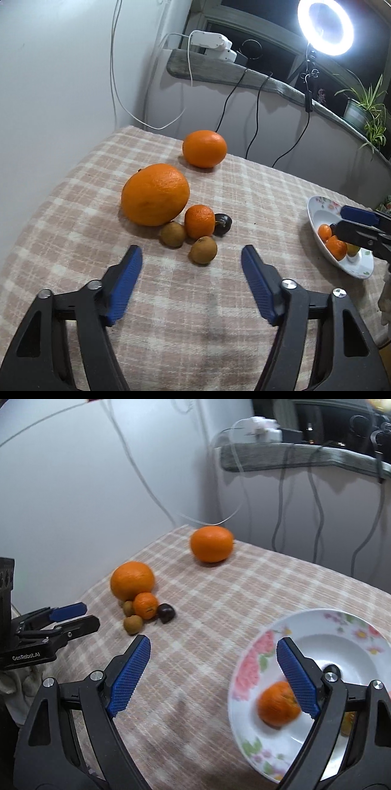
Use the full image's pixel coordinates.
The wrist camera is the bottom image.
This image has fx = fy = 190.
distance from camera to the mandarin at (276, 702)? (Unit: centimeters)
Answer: Its depth is about 11.2 cm.
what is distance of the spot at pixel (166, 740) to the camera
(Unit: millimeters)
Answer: 138 mm from the camera.
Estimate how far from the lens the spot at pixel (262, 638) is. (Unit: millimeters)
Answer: Somewhere near 164 mm.
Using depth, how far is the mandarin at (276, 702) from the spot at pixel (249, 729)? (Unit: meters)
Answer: I get 0.032 m.
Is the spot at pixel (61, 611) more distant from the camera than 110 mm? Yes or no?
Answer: Yes
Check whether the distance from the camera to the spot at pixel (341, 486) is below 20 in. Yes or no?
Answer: Yes
